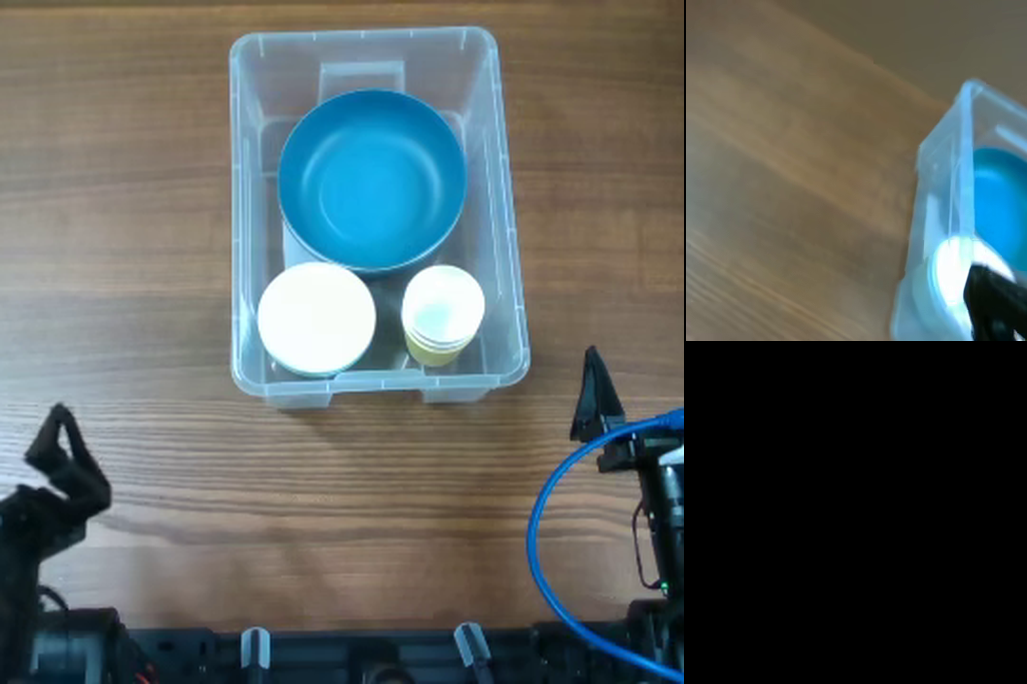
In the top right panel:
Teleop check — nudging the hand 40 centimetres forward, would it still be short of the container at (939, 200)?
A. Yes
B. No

B

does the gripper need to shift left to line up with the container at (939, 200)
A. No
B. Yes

A

